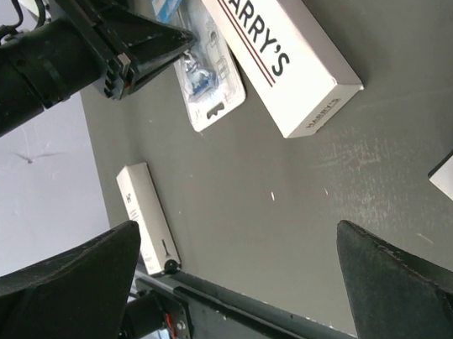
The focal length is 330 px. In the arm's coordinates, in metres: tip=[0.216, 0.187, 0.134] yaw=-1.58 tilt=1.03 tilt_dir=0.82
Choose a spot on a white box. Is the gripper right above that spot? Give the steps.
White box: at (302, 79)
Where the gripper would land: (378, 184)
Gap right in the picture ~ -0.040 m
Gap up in the picture ~ 0.069 m
Picture right, in the arm's axes = (cos(yaw), sin(yaw)) = (cos(-1.58), sin(-1.58)) = (-0.009, -1.000)
Picture up, in the arm's axes = (-sin(yaw), cos(yaw)) = (1.000, -0.009)
Move = gap right * picture right + gap up * picture up = -0.040 * (-0.009, -1.000) + 0.069 * (1.000, -0.009) = (0.069, 0.039) m
Target = tip + move = (0.216, 0.187) + (0.069, 0.039) = (0.285, 0.226) m
Length of the move = sqrt(0.069**2 + 0.039**2) = 0.079 m
Lined up (within 0.02 m)? 0.079 >= 0.02, so no
